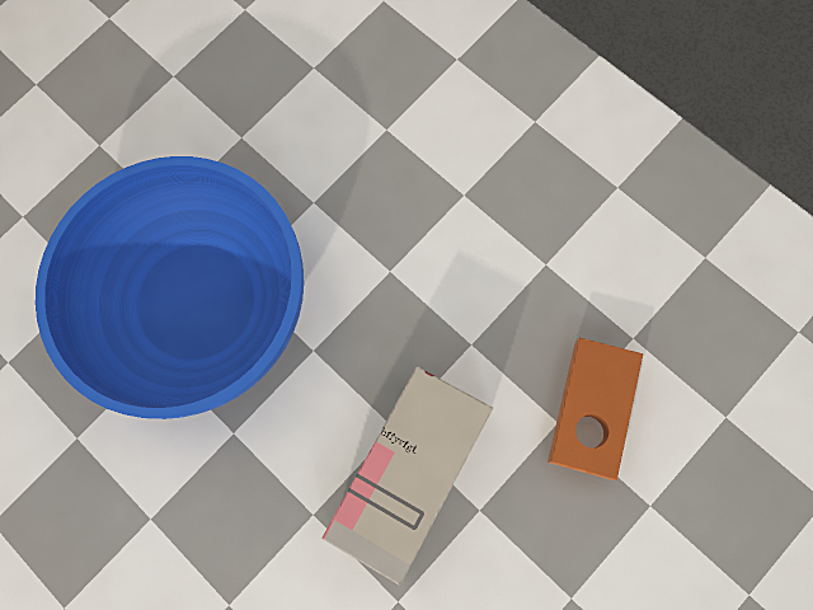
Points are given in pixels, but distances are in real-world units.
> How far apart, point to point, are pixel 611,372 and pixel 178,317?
22cm.
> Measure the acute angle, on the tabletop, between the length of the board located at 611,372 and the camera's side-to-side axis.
74°.
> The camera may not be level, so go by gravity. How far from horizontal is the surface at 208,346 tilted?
0°.
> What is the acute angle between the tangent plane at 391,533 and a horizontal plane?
0°.
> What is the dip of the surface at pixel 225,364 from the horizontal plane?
32°.
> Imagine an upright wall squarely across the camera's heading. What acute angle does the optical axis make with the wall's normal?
76°.
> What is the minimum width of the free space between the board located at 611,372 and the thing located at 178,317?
13cm.
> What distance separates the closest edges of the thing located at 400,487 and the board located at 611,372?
3cm.
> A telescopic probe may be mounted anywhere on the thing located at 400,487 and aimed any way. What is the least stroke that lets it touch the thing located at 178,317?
6cm.
